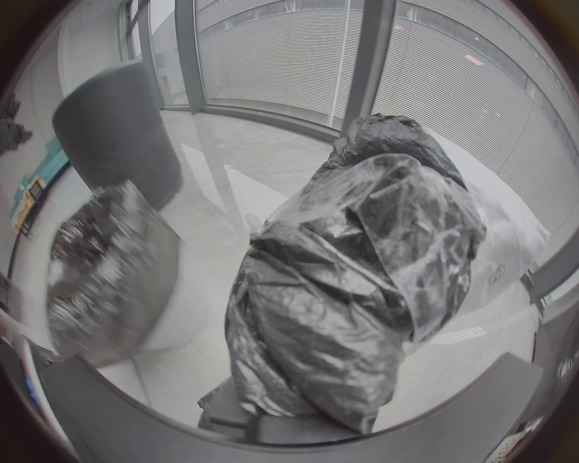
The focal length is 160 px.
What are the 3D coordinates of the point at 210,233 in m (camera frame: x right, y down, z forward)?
(-0.219, 0.004, 0.405)

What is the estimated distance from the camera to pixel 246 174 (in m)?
0.549

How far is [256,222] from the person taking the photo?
0.429 meters

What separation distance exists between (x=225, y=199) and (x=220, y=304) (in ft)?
1.044

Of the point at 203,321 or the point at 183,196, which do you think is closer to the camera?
the point at 203,321

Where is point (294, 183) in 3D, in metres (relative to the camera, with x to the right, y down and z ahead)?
(0.020, -0.168, 0.526)

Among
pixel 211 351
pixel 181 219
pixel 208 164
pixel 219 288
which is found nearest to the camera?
pixel 211 351

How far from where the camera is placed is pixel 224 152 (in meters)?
0.651

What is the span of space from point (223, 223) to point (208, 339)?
0.297m

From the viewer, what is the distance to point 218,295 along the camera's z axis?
316 millimetres

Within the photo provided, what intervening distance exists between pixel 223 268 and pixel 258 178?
13.17 inches

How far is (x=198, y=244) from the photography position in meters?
0.385

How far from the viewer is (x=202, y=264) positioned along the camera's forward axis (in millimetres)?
355

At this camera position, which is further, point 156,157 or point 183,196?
point 183,196

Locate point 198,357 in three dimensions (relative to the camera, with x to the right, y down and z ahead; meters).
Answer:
(-0.185, 0.255, 0.235)

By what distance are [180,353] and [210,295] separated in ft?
0.489

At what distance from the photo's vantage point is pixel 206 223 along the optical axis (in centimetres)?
42.2

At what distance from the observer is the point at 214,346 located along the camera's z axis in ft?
0.834

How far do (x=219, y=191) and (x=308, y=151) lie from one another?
1.390 ft

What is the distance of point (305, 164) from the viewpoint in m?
0.594

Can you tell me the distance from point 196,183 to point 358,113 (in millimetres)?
688

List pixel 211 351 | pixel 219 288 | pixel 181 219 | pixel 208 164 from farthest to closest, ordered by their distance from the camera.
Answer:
pixel 208 164
pixel 181 219
pixel 219 288
pixel 211 351
